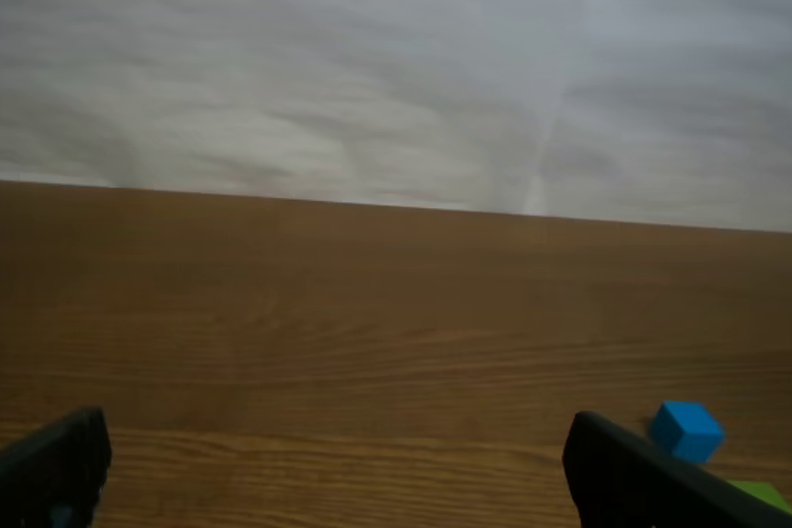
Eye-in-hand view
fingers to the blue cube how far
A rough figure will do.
31 centimetres
